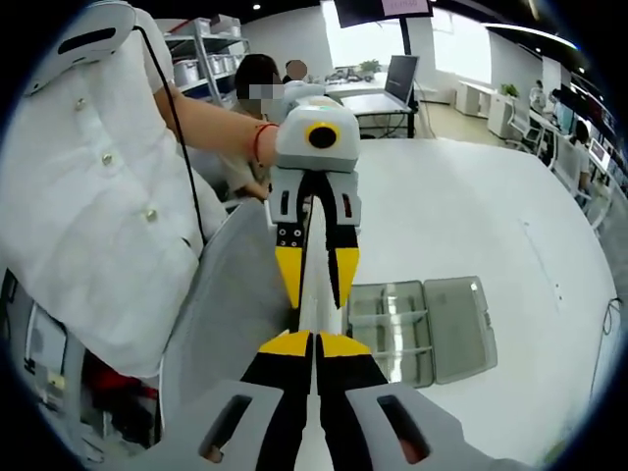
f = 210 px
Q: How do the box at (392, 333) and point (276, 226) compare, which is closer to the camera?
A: Point (276, 226).
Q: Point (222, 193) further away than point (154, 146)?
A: Yes.
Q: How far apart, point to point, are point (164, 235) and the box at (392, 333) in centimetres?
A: About 33.2 cm.
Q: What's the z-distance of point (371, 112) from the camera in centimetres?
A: About 67.0 cm.
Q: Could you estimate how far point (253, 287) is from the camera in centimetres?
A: About 31.0 cm.
